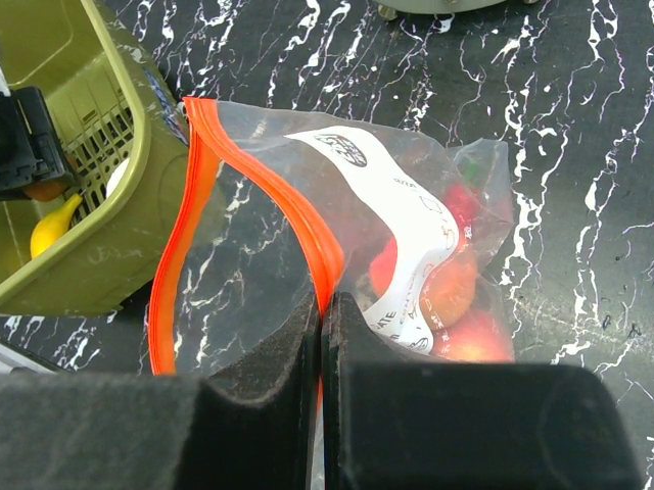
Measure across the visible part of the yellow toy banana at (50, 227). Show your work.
Actual span ~ 8.0 cm
Edge pixels: (30, 246), (82, 199)
Apparent span = sqrt((82 - 30)**2 + (246 - 199)**2) = 70 px
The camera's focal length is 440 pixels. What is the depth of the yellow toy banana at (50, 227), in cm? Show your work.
Distance from the camera = focal length * actual span / apparent span = 440 * 8.0 / 70 = 50.3 cm
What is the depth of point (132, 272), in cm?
45.7
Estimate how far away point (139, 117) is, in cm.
36.3
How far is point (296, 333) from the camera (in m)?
0.107
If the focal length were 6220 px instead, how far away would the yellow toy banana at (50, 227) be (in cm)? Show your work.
Distance from the camera = focal length * actual span / apparent span = 6220 * 8.0 / 70 = 710.9 cm
